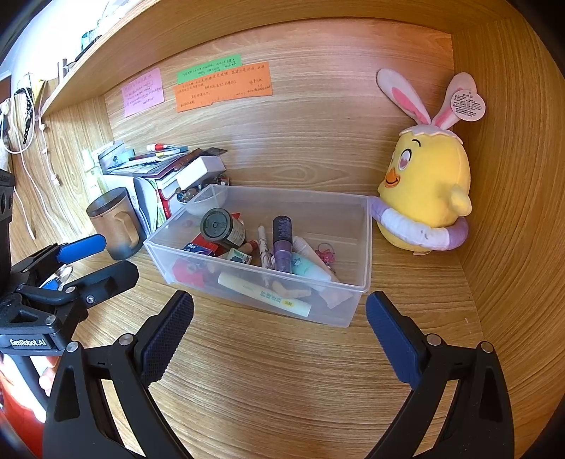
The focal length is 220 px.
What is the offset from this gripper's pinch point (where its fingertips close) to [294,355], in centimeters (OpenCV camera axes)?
(1.5, 8.2, 6.1)

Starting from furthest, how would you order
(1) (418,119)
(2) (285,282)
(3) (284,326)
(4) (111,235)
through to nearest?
(4) (111,235), (1) (418,119), (3) (284,326), (2) (285,282)

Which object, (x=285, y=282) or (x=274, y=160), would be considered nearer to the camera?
(x=285, y=282)

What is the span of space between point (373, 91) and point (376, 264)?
0.880 ft

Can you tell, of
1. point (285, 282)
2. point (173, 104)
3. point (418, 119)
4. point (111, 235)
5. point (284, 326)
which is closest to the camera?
point (285, 282)

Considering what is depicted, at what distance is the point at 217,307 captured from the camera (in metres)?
0.246

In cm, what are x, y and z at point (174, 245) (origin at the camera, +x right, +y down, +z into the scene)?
(-14.5, 1.5, 28.2)

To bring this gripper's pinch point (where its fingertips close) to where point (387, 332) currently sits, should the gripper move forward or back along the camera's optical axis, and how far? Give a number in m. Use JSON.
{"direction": "back", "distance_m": 0.049}

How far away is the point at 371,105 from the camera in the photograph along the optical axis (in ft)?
0.932

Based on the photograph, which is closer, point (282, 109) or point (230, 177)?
point (282, 109)

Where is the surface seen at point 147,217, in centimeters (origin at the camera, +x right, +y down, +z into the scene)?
(-26.0, -3.4, 37.9)

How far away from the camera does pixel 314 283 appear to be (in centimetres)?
17.2

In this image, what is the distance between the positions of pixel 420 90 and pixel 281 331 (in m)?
0.400

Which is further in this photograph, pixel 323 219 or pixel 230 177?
pixel 230 177

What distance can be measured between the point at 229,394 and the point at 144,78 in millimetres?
579

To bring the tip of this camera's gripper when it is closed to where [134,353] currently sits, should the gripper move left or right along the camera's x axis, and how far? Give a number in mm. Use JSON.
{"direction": "left", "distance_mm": 54}

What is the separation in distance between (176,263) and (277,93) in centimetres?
30.6

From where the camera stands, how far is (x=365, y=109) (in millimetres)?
291

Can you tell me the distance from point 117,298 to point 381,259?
1.313 feet

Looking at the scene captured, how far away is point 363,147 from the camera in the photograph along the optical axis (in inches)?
13.08

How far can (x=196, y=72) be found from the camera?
0.308 metres

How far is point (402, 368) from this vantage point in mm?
62

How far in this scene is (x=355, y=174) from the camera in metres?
0.365

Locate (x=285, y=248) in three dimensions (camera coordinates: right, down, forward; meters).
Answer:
(0.008, 0.017, 0.265)

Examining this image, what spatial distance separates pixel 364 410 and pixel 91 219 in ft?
1.503

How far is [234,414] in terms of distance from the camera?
0.143m

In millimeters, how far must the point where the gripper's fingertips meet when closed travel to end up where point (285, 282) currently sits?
57
